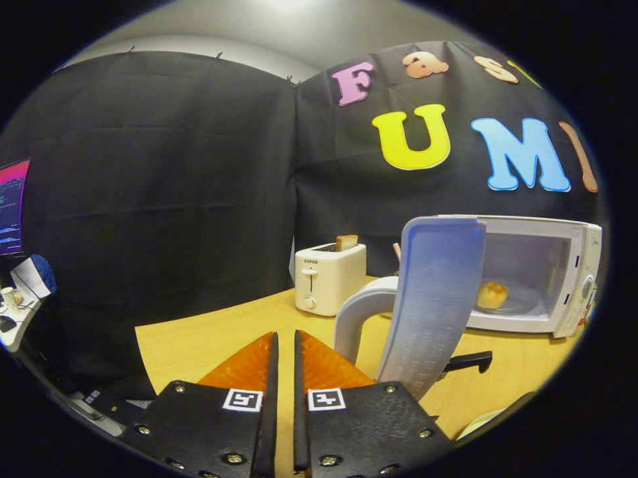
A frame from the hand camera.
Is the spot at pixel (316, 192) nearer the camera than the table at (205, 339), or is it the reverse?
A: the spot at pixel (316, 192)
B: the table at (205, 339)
B
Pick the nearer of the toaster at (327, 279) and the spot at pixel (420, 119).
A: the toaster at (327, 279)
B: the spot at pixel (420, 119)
A
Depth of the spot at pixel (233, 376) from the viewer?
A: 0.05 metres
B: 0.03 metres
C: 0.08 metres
C
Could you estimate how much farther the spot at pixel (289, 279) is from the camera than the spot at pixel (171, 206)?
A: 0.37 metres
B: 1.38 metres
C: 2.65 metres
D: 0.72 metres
A
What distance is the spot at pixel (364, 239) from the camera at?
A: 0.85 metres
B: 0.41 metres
A
